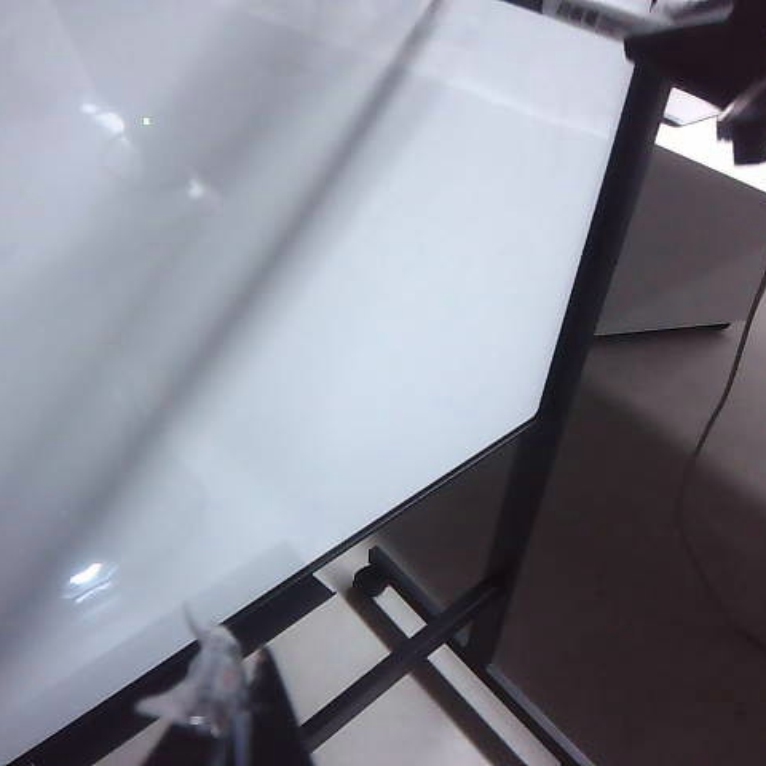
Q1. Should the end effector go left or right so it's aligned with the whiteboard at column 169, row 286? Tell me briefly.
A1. That's left.

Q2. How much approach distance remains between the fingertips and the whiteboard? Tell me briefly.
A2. The whiteboard: 29.4cm.

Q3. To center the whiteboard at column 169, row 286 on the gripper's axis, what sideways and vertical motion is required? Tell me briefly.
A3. Move 6.9cm to the left and 6.0cm down.

